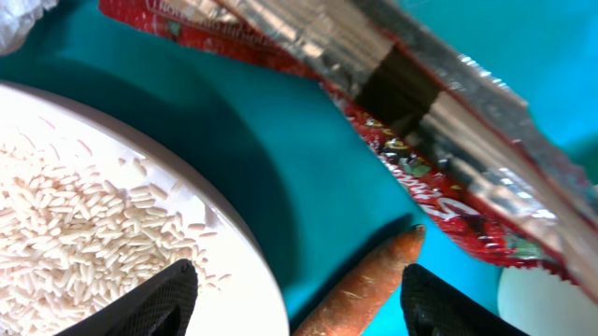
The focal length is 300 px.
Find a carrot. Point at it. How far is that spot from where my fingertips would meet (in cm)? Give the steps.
Where the fingertips would meet: pixel (296, 276), depth ≈ 9.5 cm
Carrot: pixel (341, 317), depth ≈ 11.3 cm
Ahead = object depth - fingertip depth = 11.3 - 9.5 = 1.8 cm
Right of the fingertips ≈ 1.7 cm
Down from the fingertips ≈ 2.2 cm
Total distance = √(ahead² + right² + down²) = √(1.8² + 1.7² + 2.2²) = 3.3 cm
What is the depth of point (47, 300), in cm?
10.3
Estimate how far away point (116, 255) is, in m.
0.10
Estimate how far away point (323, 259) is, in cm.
12.0
